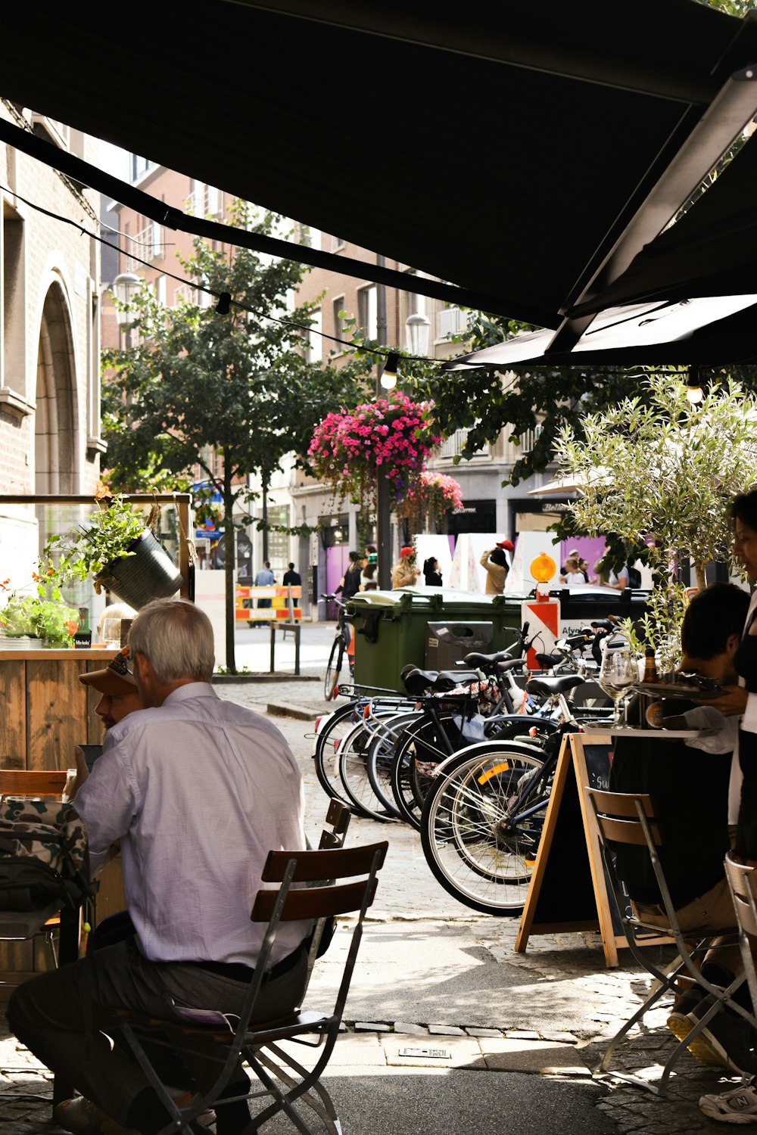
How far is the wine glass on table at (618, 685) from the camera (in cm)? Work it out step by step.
Endpoints: (625, 640), (615, 724)
Actual span ≈ 38.5 cm
Span in the image = √((625 − 615)² + (724 − 640)²) = 85 px
Focal length ≈ 1360 px
Distance from the camera = focal length × actual span ÷ span in the image = 1360 × 38.5 ÷ 85 = 616.0 cm
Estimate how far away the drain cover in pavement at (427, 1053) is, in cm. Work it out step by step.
Endpoints: (398, 1051), (450, 1053)
Actual span ≈ 18.7 cm
Span in the image = √((450 − 398)² + (1053 − 1051)²) = 52 px
Distance from the camera = focal length × actual span ÷ span in the image = 1360 × 18.7 ÷ 52 = 489.1 cm
